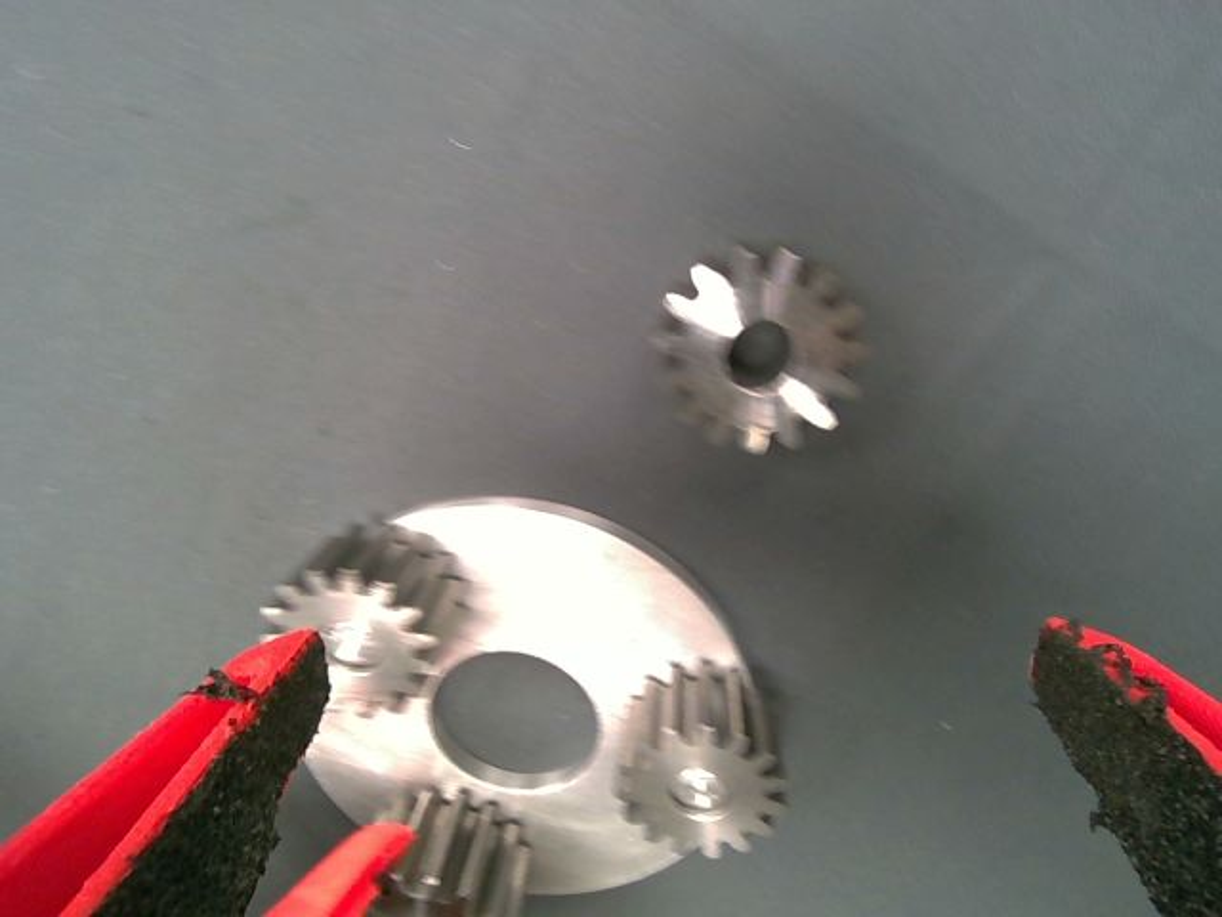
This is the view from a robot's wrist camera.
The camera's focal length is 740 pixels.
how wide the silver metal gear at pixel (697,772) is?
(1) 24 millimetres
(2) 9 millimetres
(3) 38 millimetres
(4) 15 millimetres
3
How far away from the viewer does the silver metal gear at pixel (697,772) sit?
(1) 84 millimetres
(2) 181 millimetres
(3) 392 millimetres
2
